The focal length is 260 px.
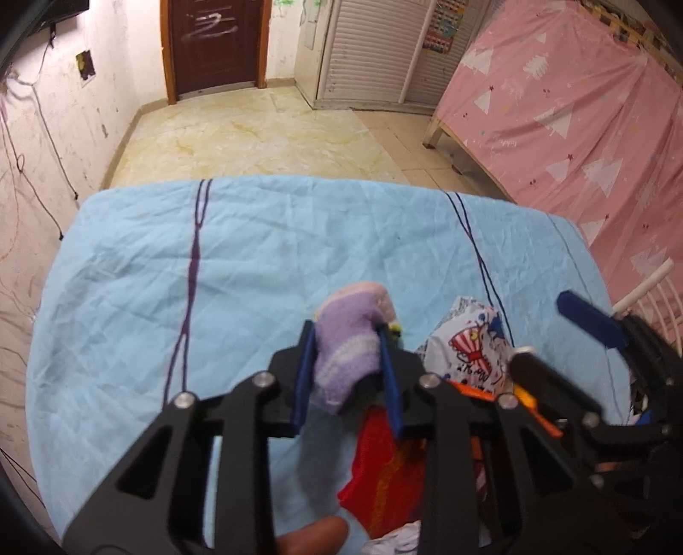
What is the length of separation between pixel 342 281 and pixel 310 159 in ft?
4.606

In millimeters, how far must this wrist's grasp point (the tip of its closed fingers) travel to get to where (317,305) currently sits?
25

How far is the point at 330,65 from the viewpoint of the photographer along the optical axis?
1433 millimetres

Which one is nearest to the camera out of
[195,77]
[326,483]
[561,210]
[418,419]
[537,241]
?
[418,419]

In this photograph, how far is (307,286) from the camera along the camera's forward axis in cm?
14.8

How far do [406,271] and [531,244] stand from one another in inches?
6.23

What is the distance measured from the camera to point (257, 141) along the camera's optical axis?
1411mm

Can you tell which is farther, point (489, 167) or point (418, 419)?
point (489, 167)

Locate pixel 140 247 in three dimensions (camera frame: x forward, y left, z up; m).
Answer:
(0.134, 0.134, 0.015)

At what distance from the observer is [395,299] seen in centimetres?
15.4

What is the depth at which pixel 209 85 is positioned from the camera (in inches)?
65.08

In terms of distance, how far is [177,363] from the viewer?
0.358ft

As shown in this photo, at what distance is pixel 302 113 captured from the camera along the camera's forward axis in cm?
166.8

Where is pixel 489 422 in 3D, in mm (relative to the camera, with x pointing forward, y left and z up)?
(61, -44, -46)

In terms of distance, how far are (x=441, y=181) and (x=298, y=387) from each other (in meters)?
1.677

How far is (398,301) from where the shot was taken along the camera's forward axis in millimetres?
154

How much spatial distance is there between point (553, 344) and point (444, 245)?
0.130 m

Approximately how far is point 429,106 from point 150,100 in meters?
2.561

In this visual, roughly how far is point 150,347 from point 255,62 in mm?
2482

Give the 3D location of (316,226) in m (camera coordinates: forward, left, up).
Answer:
(0.170, 0.019, 0.028)

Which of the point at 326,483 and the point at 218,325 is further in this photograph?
the point at 218,325

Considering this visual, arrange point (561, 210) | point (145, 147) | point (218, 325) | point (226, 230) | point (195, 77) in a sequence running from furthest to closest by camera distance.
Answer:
1. point (195, 77)
2. point (145, 147)
3. point (561, 210)
4. point (226, 230)
5. point (218, 325)

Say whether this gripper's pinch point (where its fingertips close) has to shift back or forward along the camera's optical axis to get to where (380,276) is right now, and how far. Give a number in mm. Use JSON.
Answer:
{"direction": "forward", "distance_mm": 30}

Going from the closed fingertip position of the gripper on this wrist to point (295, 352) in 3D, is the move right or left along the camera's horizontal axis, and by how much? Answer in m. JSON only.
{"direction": "left", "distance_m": 0.018}

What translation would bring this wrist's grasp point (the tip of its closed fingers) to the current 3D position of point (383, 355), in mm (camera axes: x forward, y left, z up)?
(-37, -15, 3)

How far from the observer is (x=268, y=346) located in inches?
4.95

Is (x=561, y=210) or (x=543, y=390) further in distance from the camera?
(x=561, y=210)
